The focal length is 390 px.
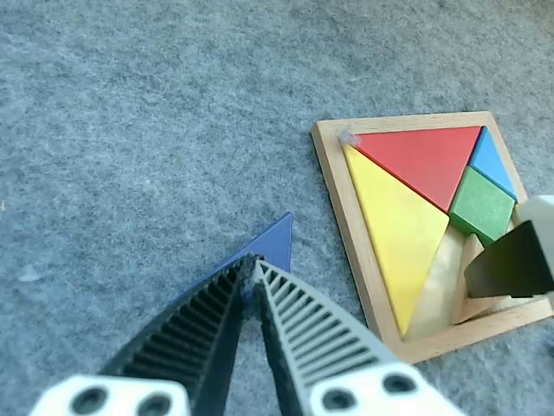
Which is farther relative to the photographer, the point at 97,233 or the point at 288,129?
the point at 288,129

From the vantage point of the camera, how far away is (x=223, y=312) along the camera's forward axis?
0.347 feet

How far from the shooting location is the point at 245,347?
15.5 centimetres

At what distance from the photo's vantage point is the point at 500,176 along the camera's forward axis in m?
0.211

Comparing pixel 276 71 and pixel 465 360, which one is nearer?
pixel 465 360

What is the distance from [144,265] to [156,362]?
0.076 metres

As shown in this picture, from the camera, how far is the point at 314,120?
0.669ft

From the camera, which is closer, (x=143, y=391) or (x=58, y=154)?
(x=143, y=391)

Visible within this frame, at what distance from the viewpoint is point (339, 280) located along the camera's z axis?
17.6cm

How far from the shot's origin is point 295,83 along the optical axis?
209 mm

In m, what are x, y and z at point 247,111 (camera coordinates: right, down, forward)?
(-0.015, -0.048, 0.194)

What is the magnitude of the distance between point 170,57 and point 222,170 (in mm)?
63

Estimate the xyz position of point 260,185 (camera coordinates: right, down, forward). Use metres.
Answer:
(-0.008, -0.011, 0.182)

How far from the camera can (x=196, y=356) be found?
87 mm

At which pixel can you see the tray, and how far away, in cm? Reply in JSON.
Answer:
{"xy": [336, 195], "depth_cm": 18.4}

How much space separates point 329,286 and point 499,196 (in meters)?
0.107

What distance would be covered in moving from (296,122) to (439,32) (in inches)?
5.34

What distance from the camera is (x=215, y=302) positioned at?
0.107 meters
